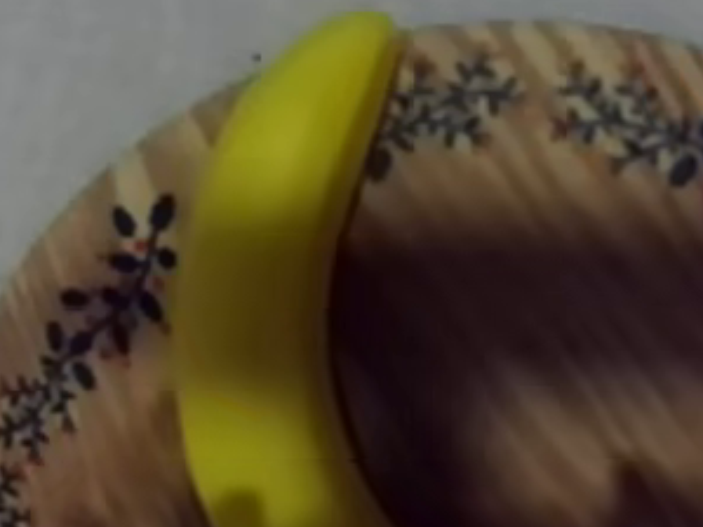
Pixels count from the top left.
Depth to the spot at [678, 128], please.
(A) 424mm
(B) 645mm
(C) 278mm
(D) 183mm

D

What's the range from the camera to the spot at [266, 394]?
(A) 189mm
(B) 126mm
(C) 285mm
(D) 84mm

A

is the spot at [377, 469] closer than 130mm to the camera
(A) No
(B) Yes

A

Distance from the spot at [302, 231] to the spot at [414, 262]?

29mm

